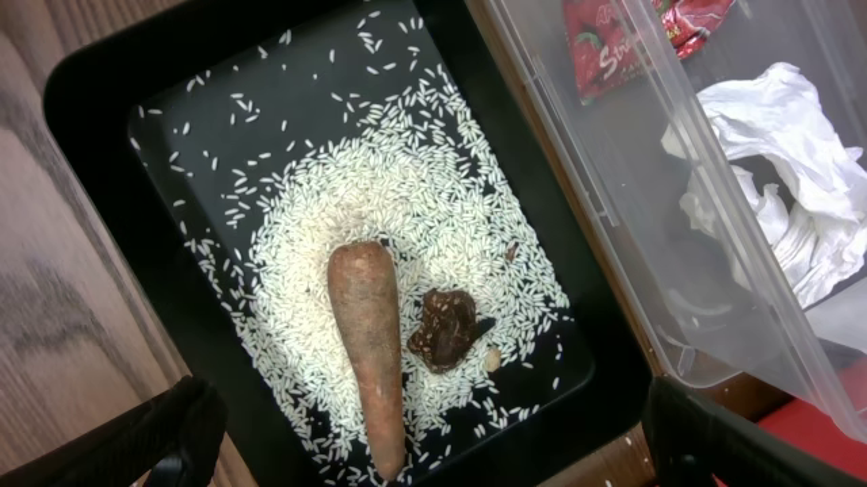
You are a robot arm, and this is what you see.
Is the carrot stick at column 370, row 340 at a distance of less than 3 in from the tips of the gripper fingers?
No.

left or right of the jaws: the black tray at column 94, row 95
Left.

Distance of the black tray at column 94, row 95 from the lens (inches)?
About 7.9 in.

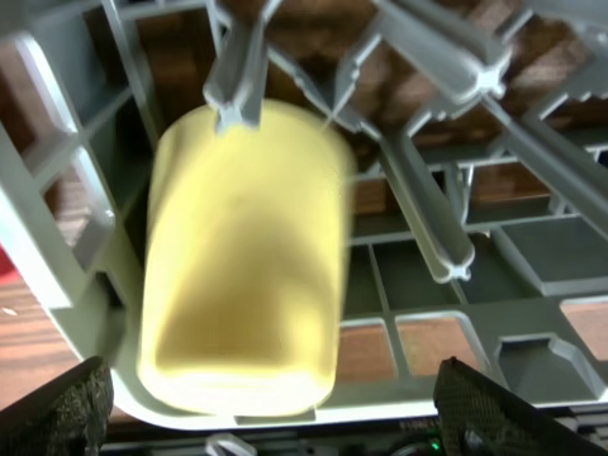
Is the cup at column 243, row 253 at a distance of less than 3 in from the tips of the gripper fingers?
Yes.

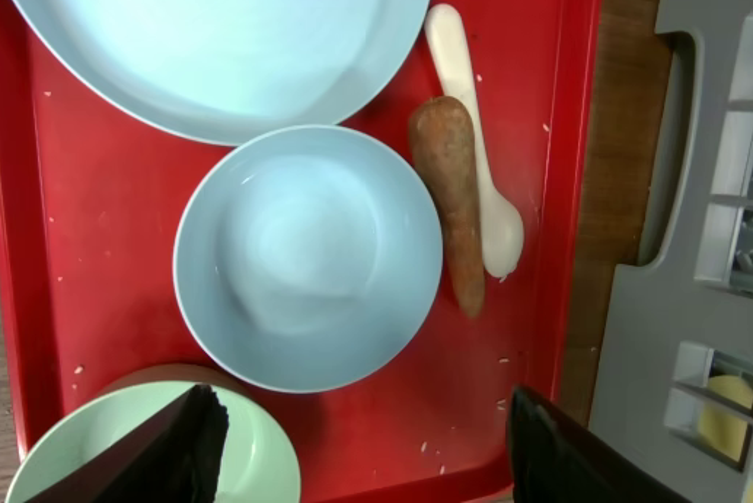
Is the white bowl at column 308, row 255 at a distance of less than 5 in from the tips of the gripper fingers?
No.

